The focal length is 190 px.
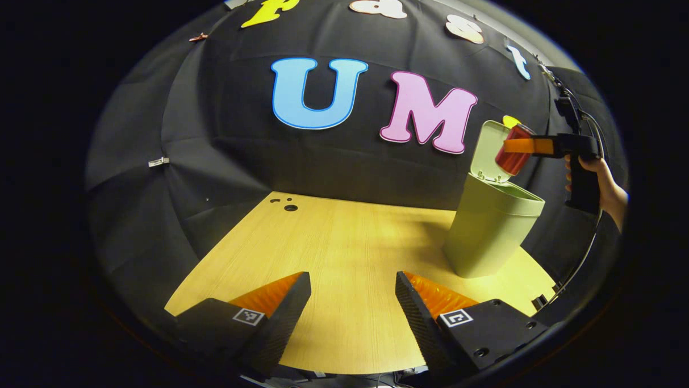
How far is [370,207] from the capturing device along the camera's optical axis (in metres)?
0.787

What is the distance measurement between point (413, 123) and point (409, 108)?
6.4cm

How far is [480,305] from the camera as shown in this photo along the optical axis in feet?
0.204

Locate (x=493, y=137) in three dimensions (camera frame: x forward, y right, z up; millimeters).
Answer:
(381, 439, 193)

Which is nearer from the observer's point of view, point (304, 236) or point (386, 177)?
point (304, 236)

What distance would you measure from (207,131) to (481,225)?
3.279ft

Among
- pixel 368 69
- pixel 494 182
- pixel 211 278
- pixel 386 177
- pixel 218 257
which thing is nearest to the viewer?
pixel 211 278

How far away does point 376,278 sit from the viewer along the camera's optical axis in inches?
15.99

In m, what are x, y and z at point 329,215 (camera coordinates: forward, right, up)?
(0.684, -0.059, -0.090)

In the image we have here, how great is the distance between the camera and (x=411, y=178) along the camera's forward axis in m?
0.706

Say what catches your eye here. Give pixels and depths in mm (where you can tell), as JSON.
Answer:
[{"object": "wooden table", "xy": [339, 252], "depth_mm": 490}, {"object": "cable", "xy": [583, 259]}, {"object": "pale green bin", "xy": [491, 229], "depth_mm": 307}, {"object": "red pop can", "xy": [514, 158]}]

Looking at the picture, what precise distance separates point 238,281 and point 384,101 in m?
0.748

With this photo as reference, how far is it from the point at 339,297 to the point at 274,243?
25.7 cm

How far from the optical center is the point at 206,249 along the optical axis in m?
0.621

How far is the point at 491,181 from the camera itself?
0.434m

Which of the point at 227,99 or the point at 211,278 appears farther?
the point at 227,99

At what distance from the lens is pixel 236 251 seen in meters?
0.416

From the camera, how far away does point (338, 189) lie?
75.5cm
